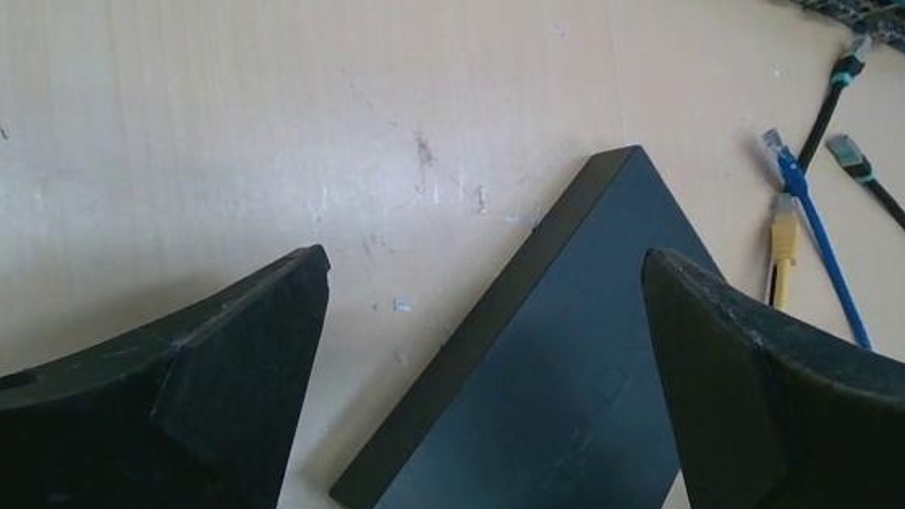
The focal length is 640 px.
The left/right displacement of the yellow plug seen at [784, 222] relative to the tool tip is 0.147 m right.
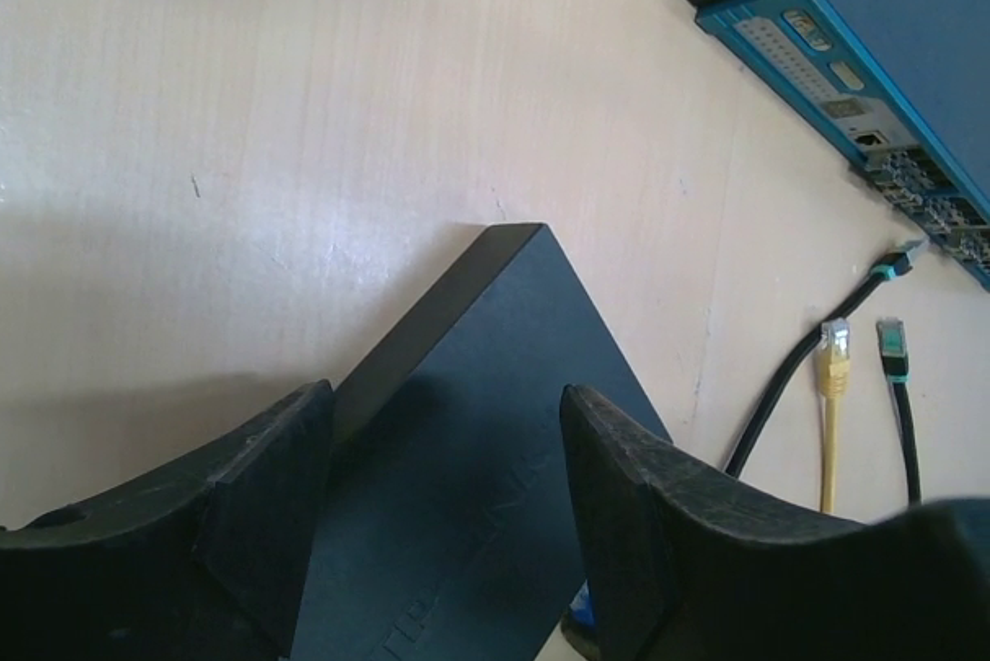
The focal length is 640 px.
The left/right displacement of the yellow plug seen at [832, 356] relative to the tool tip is 0.193 m right.
